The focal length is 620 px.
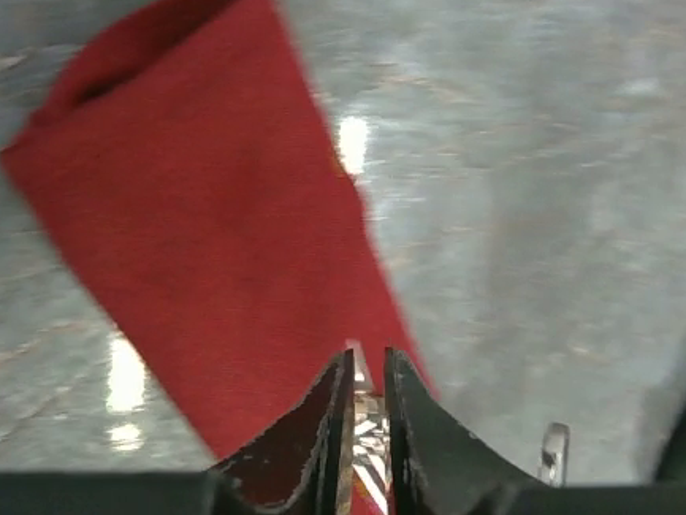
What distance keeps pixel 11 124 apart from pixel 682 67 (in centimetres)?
32.0

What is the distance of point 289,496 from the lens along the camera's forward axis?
69mm

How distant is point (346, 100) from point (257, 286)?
0.074 m

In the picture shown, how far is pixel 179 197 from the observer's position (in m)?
0.168

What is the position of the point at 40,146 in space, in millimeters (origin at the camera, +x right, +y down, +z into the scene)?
(-69, -25, 146)

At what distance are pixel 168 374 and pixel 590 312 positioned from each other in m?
0.251

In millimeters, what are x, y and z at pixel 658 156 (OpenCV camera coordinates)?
(177, -57, 341)

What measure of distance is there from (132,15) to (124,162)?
0.148 feet

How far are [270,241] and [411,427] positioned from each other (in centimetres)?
10.3

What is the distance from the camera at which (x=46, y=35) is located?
0.164 metres

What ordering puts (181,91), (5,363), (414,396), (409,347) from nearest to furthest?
(414,396) < (181,91) < (5,363) < (409,347)

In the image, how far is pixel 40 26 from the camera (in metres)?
0.163

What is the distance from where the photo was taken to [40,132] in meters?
0.147

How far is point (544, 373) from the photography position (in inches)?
13.56

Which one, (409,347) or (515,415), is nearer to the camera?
(409,347)

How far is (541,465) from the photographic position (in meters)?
0.375

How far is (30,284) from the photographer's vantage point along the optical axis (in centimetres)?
18.0

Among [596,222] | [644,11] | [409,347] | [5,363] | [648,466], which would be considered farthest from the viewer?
[648,466]

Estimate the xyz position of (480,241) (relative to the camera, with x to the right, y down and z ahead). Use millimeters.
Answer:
(63, -7, 280)

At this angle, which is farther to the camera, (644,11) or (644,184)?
(644,184)

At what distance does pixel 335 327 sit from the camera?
21.8 centimetres

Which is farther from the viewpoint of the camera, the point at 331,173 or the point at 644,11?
the point at 644,11

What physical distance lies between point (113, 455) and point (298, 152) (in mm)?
120
